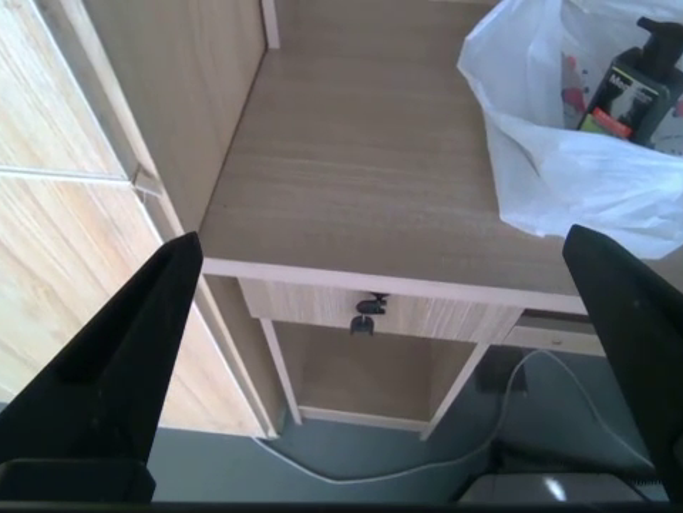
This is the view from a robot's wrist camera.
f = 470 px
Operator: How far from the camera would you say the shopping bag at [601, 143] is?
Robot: The camera is 353 mm from the shopping bag at [601, 143].
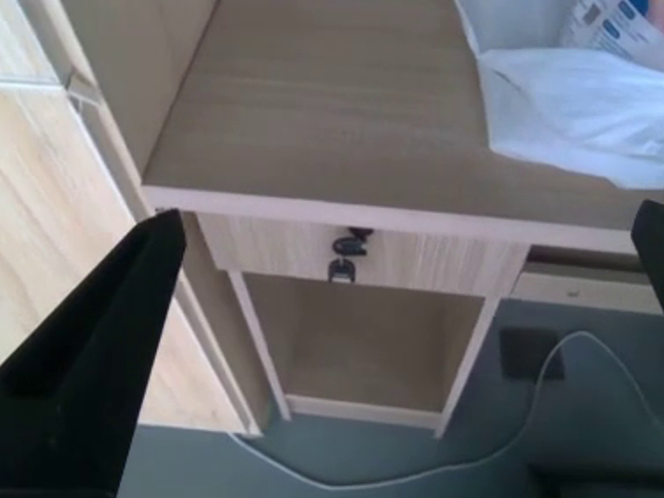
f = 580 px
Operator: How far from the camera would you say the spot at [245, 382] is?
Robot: The camera is 839 mm from the spot at [245, 382].
